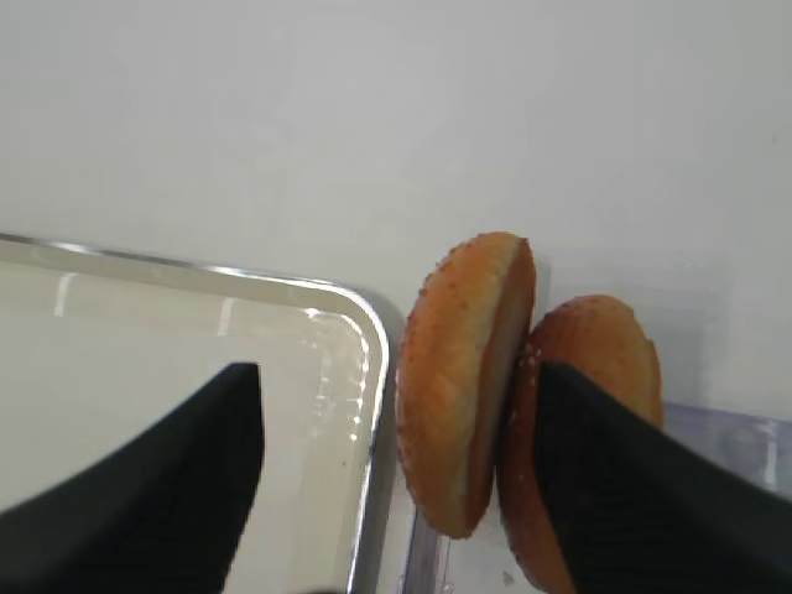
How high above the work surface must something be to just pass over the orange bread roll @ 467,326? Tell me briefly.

Its top is 0.112 m up.

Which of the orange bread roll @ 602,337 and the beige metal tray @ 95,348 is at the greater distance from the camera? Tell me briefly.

The beige metal tray is deeper.

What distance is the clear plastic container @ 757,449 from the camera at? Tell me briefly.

It's roughly 0.240 m from the lens.

